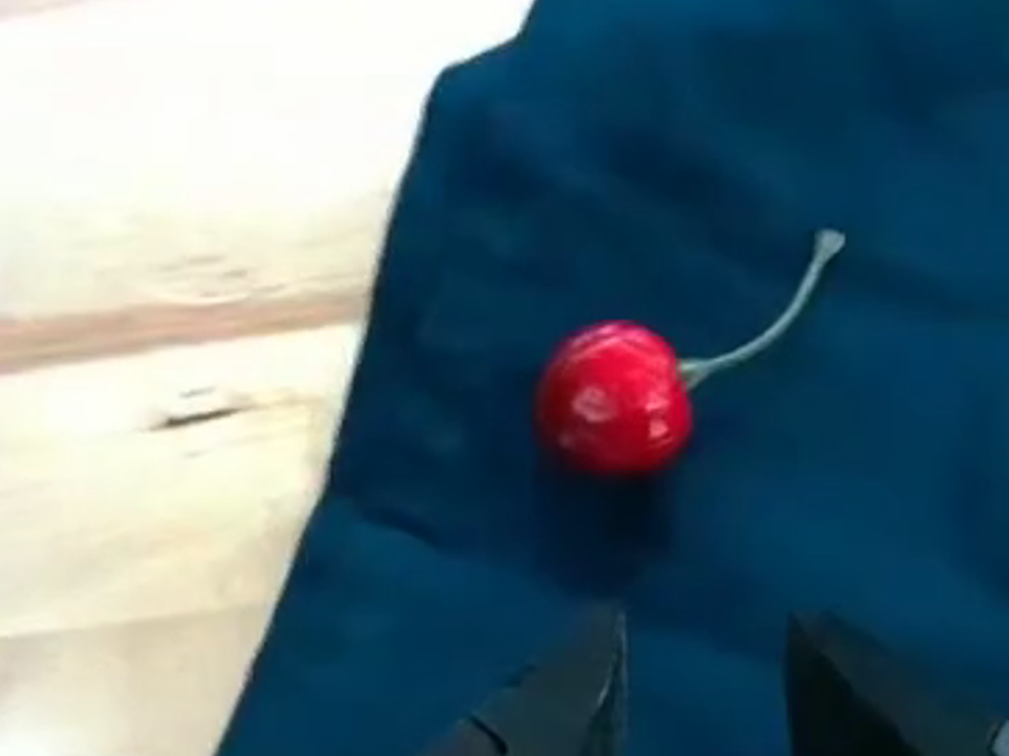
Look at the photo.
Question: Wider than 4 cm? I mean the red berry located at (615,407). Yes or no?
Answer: no

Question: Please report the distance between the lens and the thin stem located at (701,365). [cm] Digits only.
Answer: 13.5

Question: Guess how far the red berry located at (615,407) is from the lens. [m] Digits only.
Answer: 0.125

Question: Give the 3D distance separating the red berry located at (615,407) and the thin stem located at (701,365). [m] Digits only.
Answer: 0.017

